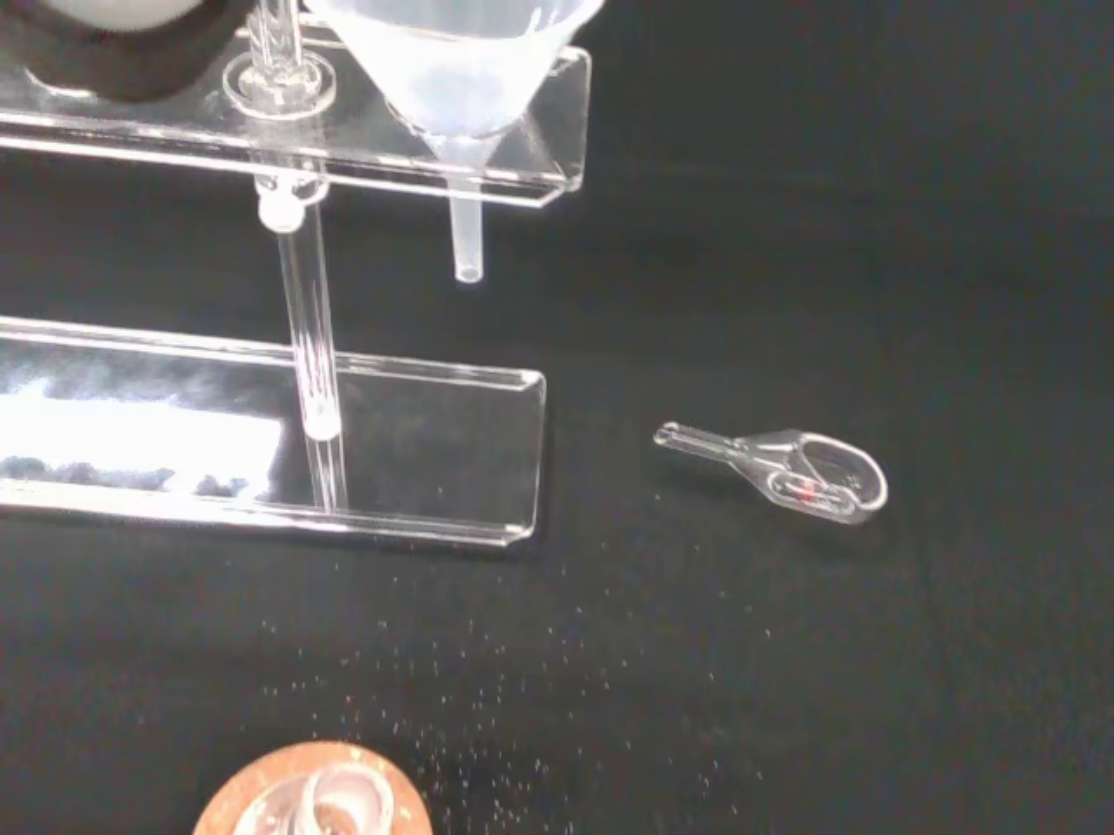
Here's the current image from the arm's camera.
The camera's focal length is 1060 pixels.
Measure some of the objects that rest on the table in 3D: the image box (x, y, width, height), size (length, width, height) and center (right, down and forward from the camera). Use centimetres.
1. clear plastic scoop: [654, 423, 234, 101]; [10.4, 2.8, 2.3]; [9.8, 2.3, 48.7] cm

